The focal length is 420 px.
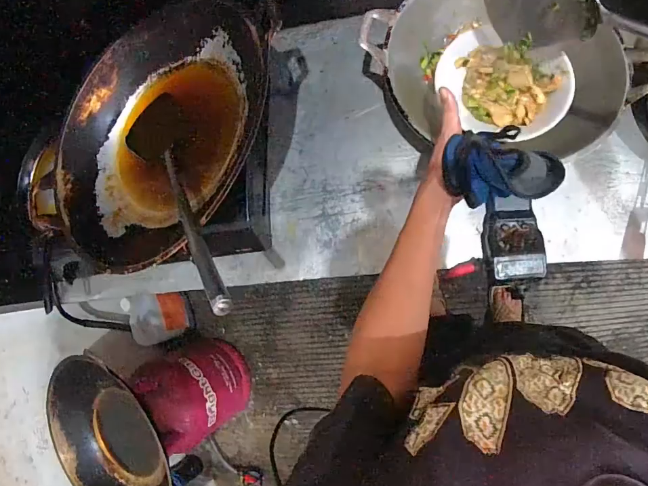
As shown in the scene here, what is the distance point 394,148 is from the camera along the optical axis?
0.774 m

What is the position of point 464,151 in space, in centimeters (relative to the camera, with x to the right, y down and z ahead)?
(14.0, -9.7, 40.8)

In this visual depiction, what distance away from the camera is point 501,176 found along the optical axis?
0.392m

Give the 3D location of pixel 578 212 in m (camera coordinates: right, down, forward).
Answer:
(0.470, -0.069, 0.679)

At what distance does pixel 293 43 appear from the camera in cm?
84.6

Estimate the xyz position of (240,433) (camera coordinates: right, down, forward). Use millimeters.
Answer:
(-337, 655, 1379)

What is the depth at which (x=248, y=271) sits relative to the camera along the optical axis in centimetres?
82.0

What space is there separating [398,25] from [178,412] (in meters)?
1.086

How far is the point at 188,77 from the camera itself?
0.679 meters

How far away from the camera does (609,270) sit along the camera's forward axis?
3.808 feet

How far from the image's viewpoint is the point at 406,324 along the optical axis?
1.308 feet

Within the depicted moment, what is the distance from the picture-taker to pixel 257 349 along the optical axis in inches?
53.64

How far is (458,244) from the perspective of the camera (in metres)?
0.765

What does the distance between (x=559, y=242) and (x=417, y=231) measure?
0.421m
